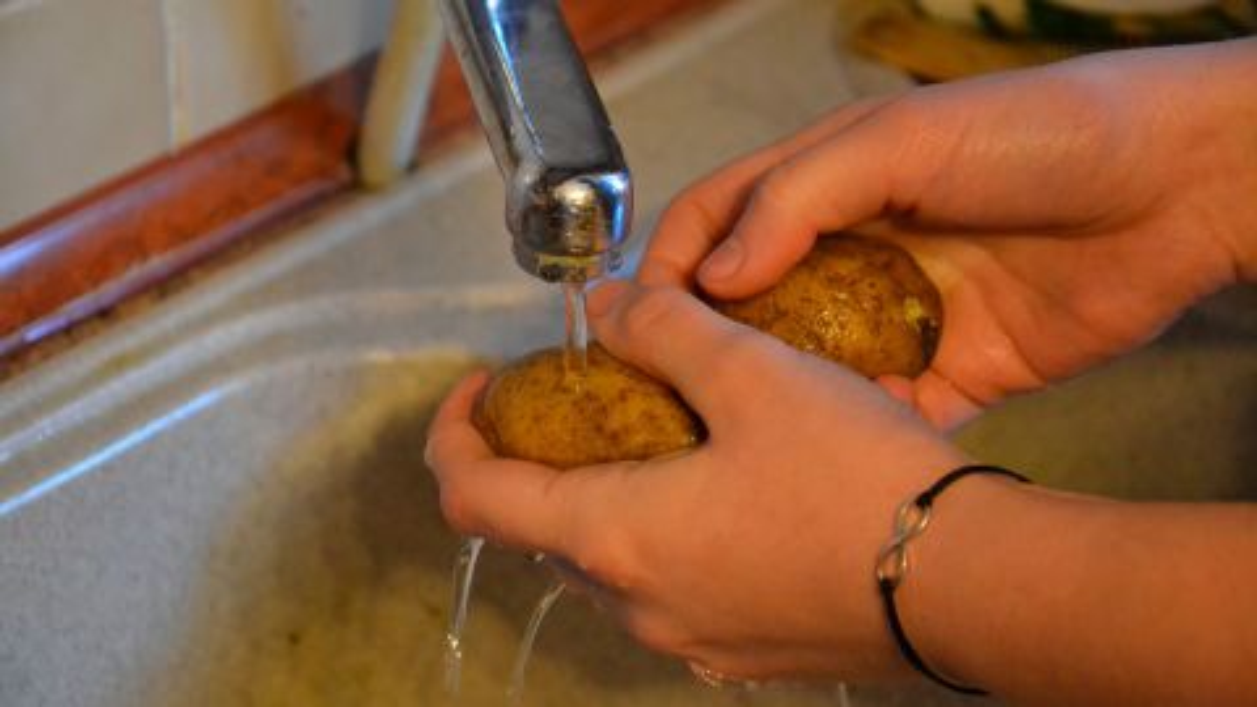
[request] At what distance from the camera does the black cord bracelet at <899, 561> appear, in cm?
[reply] ~60.6 centimetres
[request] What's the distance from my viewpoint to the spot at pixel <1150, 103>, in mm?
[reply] ~722 millimetres
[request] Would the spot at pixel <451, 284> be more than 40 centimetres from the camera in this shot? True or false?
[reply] true
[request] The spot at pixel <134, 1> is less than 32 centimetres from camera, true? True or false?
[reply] false
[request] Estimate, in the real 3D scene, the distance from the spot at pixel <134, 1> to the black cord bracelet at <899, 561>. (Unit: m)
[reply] ~0.342 metres
